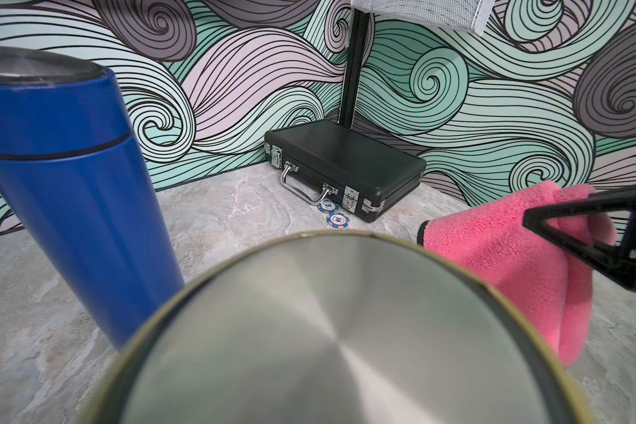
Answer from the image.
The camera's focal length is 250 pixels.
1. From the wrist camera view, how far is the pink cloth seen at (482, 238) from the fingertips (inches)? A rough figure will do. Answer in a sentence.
The separation between the fingertips and the pink cloth measures 8 inches.
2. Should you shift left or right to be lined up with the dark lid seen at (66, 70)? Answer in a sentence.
To center on the dark lid seen at (66, 70), the arm must translate left.
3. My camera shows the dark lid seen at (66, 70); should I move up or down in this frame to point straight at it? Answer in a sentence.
The gripper, to aim squarely at the dark lid seen at (66, 70), must move in the image up.
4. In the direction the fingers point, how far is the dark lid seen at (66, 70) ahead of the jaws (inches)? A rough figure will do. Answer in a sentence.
The dark lid seen at (66, 70) lies ahead of the gripper tips, along the gripper axis, by 3 inches.
